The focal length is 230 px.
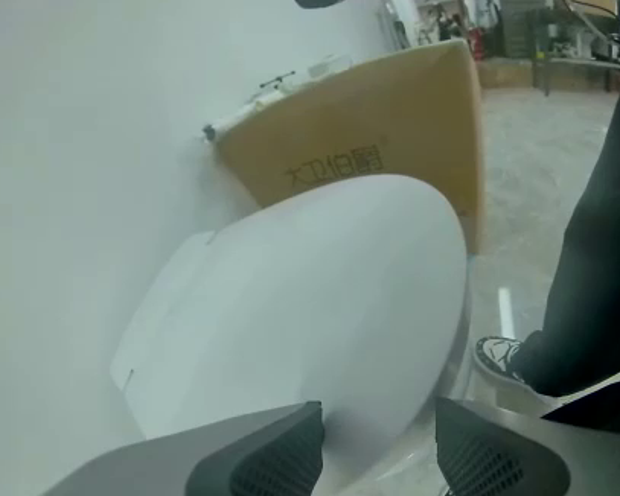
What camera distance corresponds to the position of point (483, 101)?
1671 mm

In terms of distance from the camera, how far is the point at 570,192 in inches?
24.39

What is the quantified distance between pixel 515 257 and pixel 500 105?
6.151 feet

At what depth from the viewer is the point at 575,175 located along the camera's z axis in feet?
2.164

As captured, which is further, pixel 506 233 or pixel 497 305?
pixel 506 233

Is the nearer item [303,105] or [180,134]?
[303,105]

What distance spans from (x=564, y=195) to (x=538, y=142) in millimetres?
610

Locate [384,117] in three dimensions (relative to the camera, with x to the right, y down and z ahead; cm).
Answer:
(16.0, -31.6, 50.5)

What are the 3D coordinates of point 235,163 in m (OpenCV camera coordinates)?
(-0.261, -0.291, 0.808)

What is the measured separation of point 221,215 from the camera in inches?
34.17

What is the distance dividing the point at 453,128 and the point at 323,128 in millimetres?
320

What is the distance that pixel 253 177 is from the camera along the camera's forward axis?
0.824 meters

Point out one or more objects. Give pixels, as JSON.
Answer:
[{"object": "shoe", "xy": [500, 358]}]

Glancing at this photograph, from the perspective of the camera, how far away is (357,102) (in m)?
0.509

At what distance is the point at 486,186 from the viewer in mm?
892

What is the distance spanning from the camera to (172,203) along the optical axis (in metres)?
0.731

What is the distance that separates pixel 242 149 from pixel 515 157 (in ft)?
4.433
